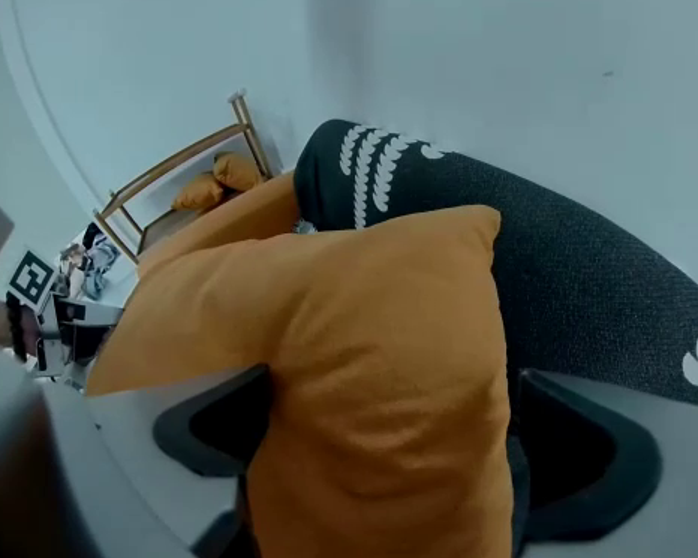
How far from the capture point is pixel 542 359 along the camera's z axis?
0.619 feet

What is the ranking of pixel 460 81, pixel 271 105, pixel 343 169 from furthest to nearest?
1. pixel 271 105
2. pixel 343 169
3. pixel 460 81

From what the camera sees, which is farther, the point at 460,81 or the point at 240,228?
the point at 240,228

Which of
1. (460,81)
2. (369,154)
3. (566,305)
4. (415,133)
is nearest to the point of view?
(566,305)

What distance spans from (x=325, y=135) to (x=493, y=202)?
0.43 m

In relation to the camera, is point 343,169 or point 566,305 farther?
point 343,169

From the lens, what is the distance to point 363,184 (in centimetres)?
40.0

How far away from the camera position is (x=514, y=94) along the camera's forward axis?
0.483 feet

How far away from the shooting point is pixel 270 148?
960 millimetres

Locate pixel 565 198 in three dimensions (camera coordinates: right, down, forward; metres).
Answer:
(0.211, -0.079, 0.155)

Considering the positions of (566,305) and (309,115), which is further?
(309,115)

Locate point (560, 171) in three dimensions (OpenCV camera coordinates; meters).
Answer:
(0.205, -0.106, 0.150)

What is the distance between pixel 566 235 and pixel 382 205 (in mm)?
277

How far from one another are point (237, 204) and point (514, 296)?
2.120ft

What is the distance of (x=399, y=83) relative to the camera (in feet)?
0.89

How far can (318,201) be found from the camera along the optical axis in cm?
59.8

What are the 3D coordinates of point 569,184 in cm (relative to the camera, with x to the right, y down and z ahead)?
(21.3, -9.2, 14.8)

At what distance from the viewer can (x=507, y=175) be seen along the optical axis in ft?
0.65

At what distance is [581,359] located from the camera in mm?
149

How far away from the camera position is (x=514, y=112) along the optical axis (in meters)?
0.16

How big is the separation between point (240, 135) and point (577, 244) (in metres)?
1.21

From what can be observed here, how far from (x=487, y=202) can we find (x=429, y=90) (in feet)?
0.59

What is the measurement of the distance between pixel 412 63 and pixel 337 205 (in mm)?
334
